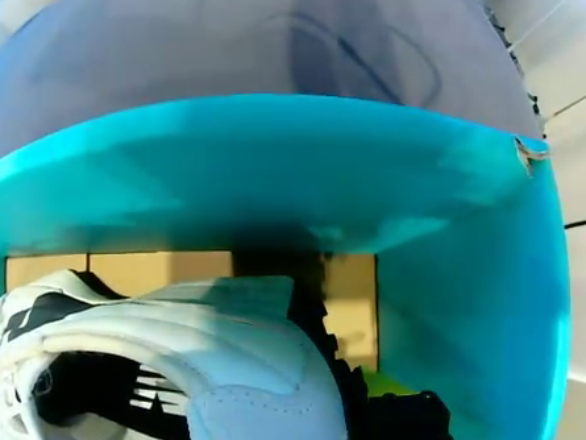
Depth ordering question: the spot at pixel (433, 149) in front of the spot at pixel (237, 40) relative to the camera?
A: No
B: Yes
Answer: B: Yes
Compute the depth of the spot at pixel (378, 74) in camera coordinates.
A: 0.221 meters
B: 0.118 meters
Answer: A: 0.221 meters
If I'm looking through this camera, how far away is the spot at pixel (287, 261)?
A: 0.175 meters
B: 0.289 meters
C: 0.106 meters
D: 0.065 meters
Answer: A: 0.175 meters
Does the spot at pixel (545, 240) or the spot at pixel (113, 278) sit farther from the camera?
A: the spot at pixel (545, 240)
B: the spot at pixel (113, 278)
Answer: B: the spot at pixel (113, 278)
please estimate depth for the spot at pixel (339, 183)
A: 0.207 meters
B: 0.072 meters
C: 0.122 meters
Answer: B: 0.072 meters
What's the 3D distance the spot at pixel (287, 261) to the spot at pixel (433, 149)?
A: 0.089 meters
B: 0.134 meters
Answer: B: 0.134 meters
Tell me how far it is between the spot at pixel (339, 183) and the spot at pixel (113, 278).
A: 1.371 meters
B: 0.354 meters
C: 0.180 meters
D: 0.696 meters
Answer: C: 0.180 meters
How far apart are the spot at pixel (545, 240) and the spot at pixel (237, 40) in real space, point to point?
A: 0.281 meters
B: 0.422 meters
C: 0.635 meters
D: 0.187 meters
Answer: A: 0.281 meters
